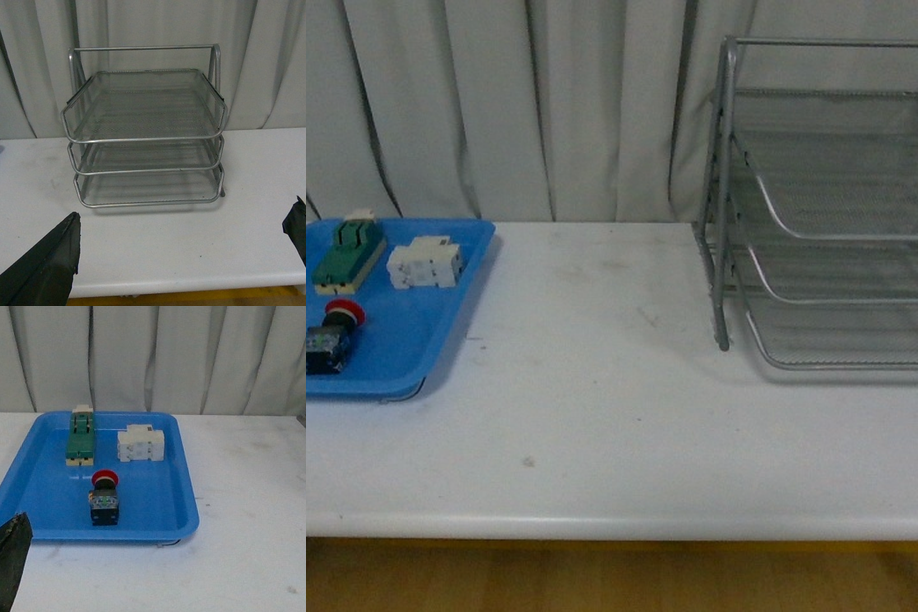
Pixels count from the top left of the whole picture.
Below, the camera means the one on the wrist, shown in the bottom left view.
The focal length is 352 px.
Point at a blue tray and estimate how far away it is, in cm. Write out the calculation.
Position in the image: (39, 492)
Opposite edges: (7, 473), (190, 479)
Apparent size = √((190 − 7)² + (479 − 473)²) = 183 px
True size ≈ 26.3 cm
Distance from the camera = focal length × true size / apparent size = 352 × 26.3 / 183 = 50.6 cm
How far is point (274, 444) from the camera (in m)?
0.649
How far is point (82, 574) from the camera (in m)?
0.397
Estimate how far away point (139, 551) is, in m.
0.429
